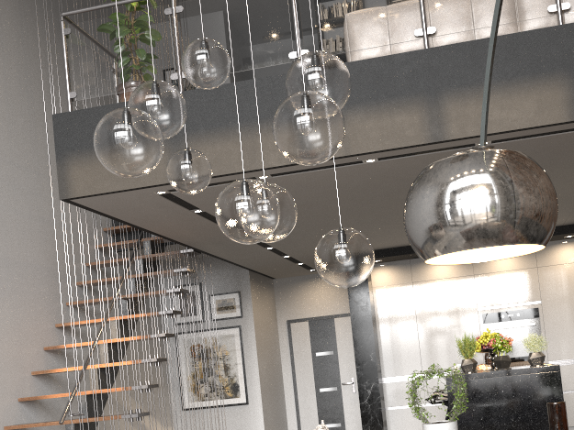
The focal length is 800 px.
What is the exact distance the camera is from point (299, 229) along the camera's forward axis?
765 centimetres

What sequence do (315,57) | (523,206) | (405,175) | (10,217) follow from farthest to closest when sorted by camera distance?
(10,217), (405,175), (315,57), (523,206)

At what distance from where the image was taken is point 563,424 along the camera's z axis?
455 centimetres

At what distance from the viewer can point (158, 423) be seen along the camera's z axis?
31.2ft

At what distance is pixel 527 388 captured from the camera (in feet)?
20.3

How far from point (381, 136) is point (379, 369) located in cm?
491

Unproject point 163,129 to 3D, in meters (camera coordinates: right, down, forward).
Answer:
(-0.46, -0.31, 3.08)

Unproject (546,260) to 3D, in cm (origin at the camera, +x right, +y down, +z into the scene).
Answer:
(306, 53, 937)

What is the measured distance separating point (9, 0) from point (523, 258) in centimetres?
609

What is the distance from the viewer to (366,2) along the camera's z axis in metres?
5.46

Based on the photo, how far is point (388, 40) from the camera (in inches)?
212

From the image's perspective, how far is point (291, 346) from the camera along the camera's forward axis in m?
11.0

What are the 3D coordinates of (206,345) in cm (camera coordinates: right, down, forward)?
(-102, 163, 1002)

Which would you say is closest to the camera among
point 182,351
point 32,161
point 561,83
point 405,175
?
point 561,83

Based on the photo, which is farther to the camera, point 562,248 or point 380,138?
point 562,248

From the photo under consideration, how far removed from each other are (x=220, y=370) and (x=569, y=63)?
623 cm

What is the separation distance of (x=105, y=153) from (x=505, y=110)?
3.04m

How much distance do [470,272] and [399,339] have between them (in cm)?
118

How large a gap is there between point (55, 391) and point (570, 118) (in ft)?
16.7

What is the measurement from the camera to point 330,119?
102 inches

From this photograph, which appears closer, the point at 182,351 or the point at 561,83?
the point at 561,83

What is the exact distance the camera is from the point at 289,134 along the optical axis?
2597mm

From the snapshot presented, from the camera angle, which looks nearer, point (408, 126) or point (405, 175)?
point (408, 126)
